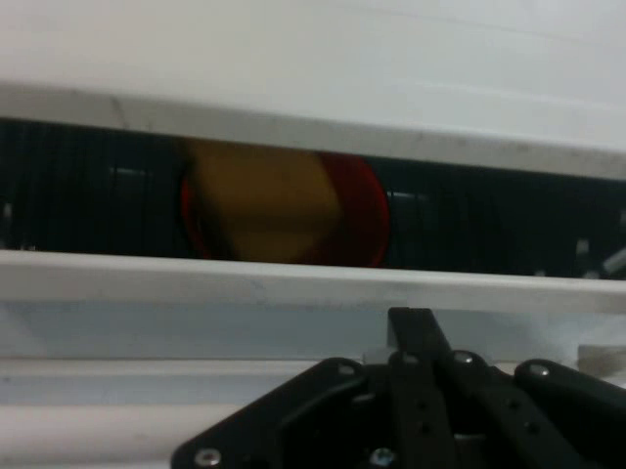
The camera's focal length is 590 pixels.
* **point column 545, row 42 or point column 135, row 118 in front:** point column 135, row 118
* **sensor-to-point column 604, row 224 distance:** 39.6 cm
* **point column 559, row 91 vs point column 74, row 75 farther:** point column 559, row 91
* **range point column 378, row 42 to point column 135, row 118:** 8.8 cm
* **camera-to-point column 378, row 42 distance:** 20.8 cm
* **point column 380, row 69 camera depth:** 20.2 cm
